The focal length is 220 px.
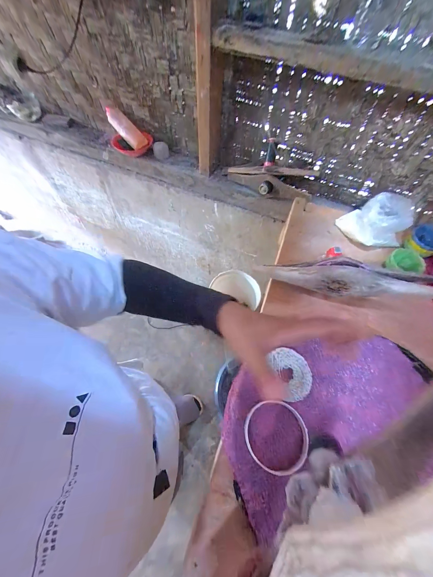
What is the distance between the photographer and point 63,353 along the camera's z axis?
213 mm

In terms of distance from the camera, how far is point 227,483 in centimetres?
29.5

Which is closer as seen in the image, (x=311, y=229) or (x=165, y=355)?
(x=311, y=229)

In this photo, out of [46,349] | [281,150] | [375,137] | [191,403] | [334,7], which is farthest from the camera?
[191,403]

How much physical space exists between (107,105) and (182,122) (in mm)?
291

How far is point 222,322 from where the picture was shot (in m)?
0.248

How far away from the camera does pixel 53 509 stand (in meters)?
0.173

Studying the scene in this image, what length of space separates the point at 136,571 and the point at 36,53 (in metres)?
2.034

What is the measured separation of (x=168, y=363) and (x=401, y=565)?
1.221 meters

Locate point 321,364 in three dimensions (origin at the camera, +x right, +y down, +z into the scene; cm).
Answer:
(17.8, 12.9, 36.5)

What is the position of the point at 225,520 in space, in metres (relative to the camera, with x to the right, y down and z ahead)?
(0.011, 0.294, 0.274)

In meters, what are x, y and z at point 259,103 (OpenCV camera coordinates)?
(0.127, -0.550, 0.640)

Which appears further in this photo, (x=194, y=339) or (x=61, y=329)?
(x=194, y=339)

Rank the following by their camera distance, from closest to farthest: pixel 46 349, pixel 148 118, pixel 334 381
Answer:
pixel 46 349
pixel 334 381
pixel 148 118

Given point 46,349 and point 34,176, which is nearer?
point 46,349

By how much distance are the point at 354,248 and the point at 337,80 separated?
42.8 cm

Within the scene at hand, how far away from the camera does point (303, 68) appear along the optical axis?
0.533 metres

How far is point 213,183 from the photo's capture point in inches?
30.98

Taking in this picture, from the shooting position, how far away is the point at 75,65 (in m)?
0.818

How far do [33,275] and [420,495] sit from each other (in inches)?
12.61

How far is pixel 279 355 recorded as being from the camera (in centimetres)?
36.0

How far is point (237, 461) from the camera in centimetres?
30.3

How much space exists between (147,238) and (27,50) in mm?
806
